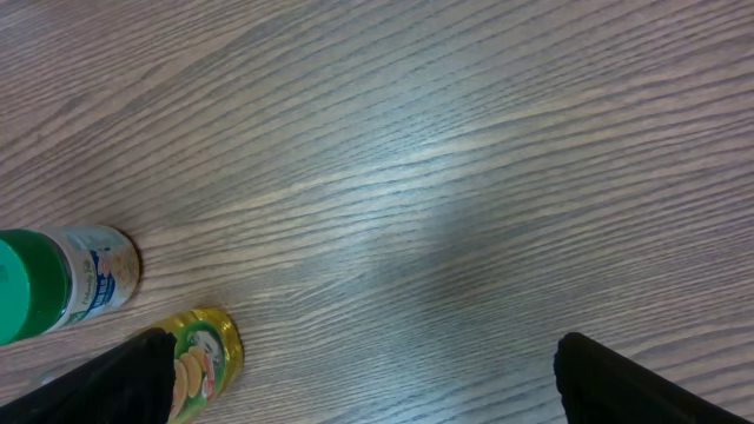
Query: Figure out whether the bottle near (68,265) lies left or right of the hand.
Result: left
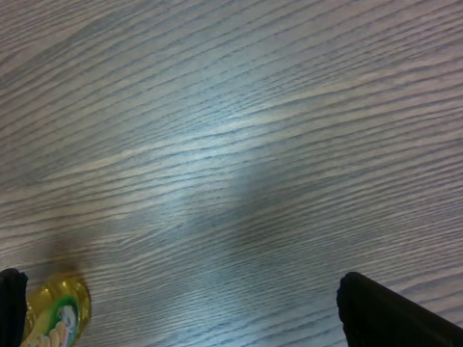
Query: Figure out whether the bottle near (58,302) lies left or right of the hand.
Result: left
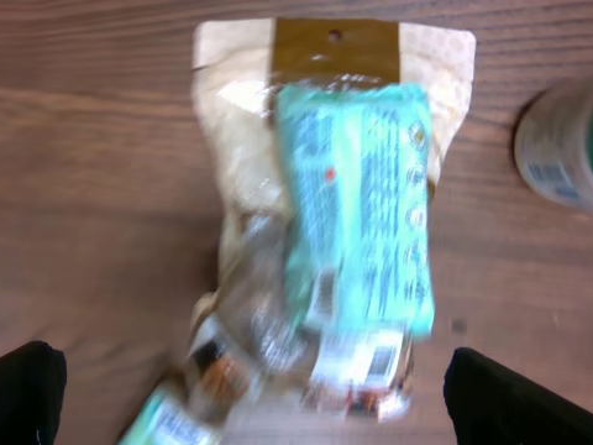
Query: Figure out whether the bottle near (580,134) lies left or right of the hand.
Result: right
